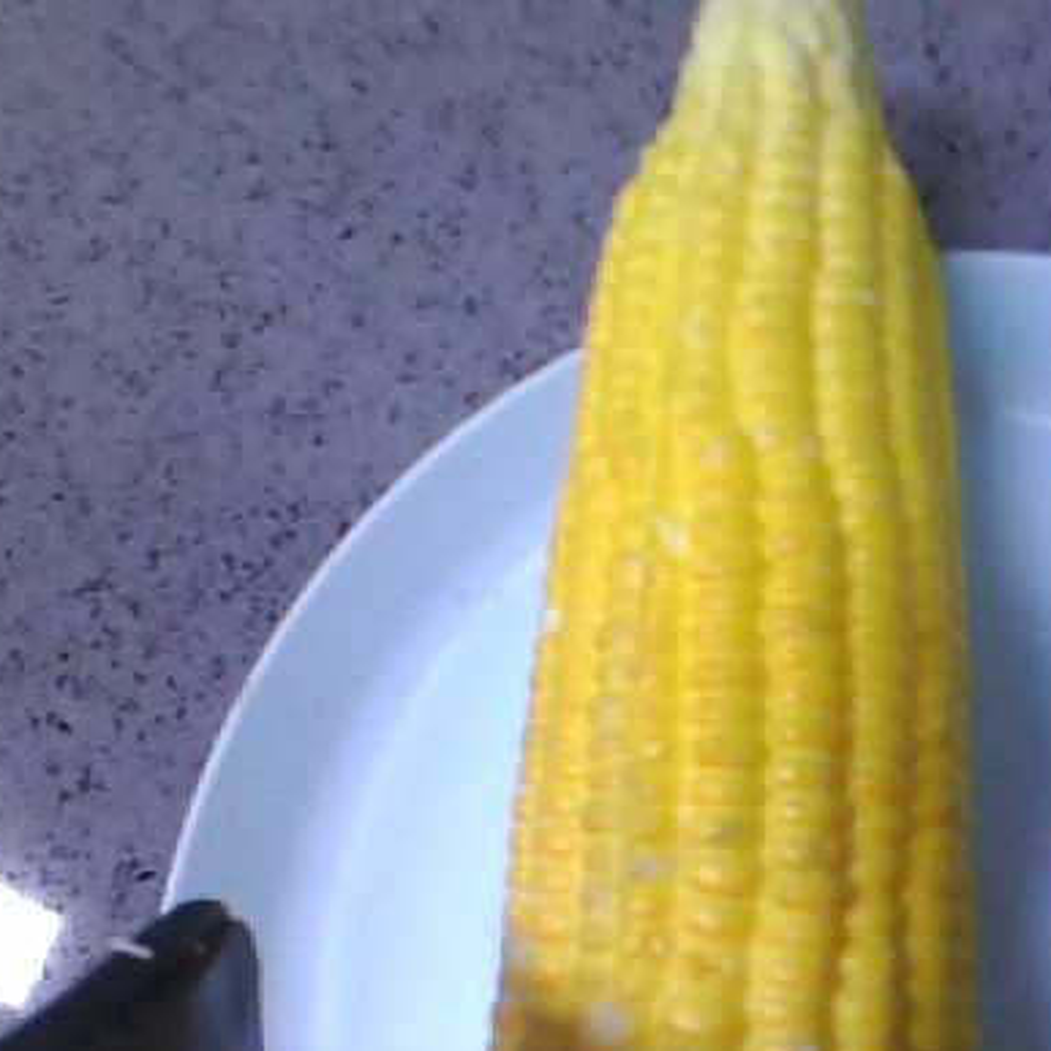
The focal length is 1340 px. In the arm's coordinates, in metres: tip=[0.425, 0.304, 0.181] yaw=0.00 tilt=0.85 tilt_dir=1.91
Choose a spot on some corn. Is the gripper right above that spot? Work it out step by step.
Corn: at (739, 684)
Going straight down, the gripper lands at: (713, 1003)
Offset right in the image ≈ 0.005 m
Offset up in the image ≈ 0.029 m
Image right, in the arm's axes = (cos(yaw), sin(yaw)) = (cos(0.00), sin(0.00)) = (1.000, 0.000)
Image up, in the arm's axes = (-sin(yaw), cos(yaw)) = (0.000, 1.000)
Move = offset right × image right + offset up × image up = 0.005 × (1.000, 0.000) + 0.029 × (0.000, 1.000) = (0.005, 0.029) m
Target = tip + move = (0.425, 0.304) + (0.005, 0.029) = (0.430, 0.333) m
Distance to move = √(0.005² + 0.029²) = 0.029 m
Lined up (within 0.02 m)? 0.029 ≥ 0.02, so no
